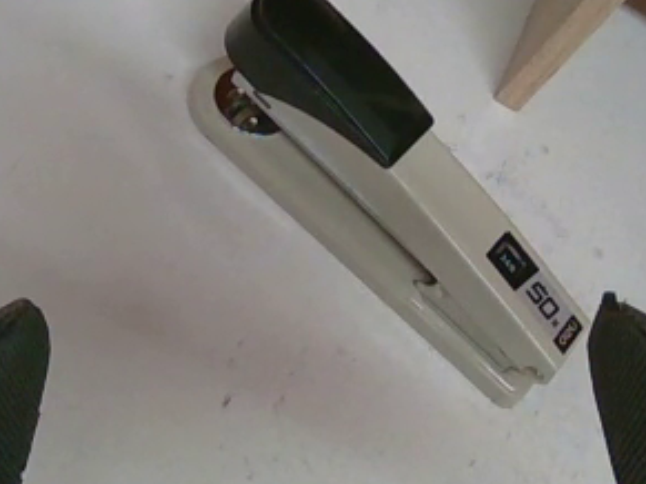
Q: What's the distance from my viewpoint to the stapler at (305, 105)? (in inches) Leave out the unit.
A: 10.1
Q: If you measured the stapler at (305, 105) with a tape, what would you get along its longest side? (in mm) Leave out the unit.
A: 141
